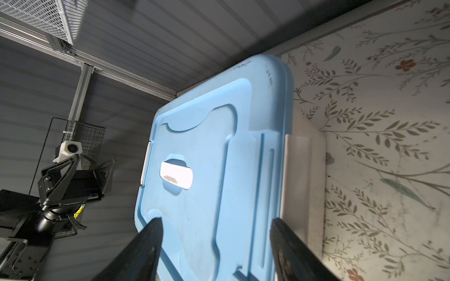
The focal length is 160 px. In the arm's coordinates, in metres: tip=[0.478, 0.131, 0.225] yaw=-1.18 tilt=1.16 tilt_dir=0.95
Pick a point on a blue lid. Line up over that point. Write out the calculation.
Blue lid: at (219, 130)
Where the gripper would land: (249, 223)
Gap right in the picture ~ -0.027 m
Gap up in the picture ~ 0.079 m
Picture right, in the arm's axes = (cos(yaw), sin(yaw)) = (cos(-1.18), sin(-1.18)) = (0.381, -0.925)
Picture up, in the arm's axes = (-sin(yaw), cos(yaw)) = (0.925, 0.381)
Move = gap right * picture right + gap up * picture up = -0.027 * (0.381, -0.925) + 0.079 * (0.925, 0.381) = (0.063, 0.055) m
Target = tip + move = (0.478, 0.131) + (0.063, 0.055) = (0.541, 0.186) m
Distance to move = sqrt(0.063**2 + 0.055**2) = 0.084 m
Already lined up (within 0.02 m)? 0.084 >= 0.02, so no
